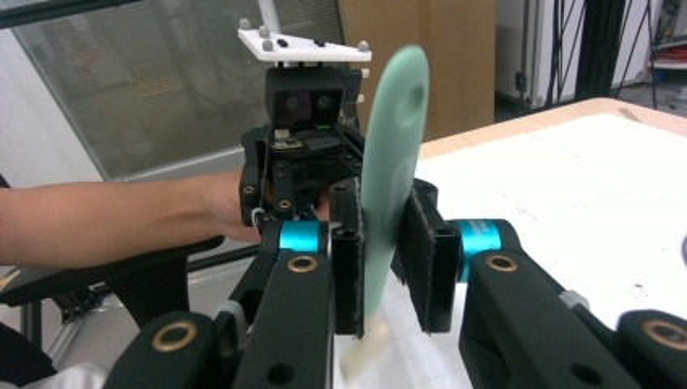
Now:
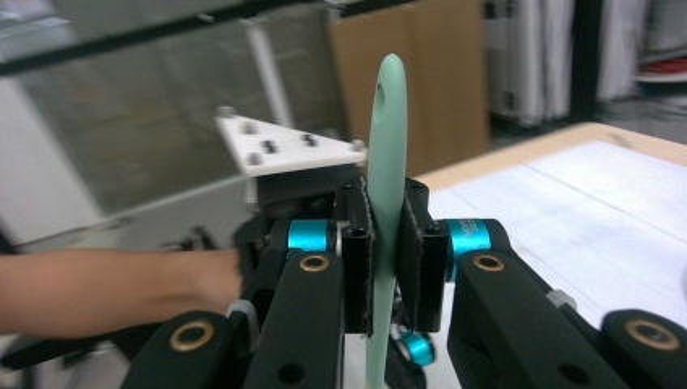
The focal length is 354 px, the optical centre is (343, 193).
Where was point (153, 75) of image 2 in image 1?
[156, 40]
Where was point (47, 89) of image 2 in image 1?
[48, 50]
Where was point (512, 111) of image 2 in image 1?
[521, 92]
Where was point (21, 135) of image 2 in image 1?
[22, 96]
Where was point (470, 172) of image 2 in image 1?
[473, 139]
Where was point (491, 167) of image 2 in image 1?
[495, 135]
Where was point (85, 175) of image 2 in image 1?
[86, 140]
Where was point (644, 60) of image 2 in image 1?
[661, 46]
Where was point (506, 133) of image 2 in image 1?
[512, 116]
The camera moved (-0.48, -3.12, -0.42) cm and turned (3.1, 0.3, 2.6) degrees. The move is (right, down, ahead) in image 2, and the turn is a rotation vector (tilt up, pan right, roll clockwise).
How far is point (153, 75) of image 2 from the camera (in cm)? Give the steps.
Match in image 1: (156, 40)
Lens distortion: small
Corrected for the turn = (156, 40) rotated by (-3.1, -0.3, -2.6) degrees = (151, 70)
Shift in y = 70 - 75 = -5 px, too small to triangulate
Estimated depth ~ 228.5 cm
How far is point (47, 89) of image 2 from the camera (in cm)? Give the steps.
Match in image 1: (48, 50)
Lens distortion: small
Corrected for the turn = (48, 50) rotated by (-3.1, -0.3, -2.6) degrees = (45, 84)
Shift in y = 84 - 89 = -5 px, too small to triangulate
Estimated depth ~ 218.0 cm
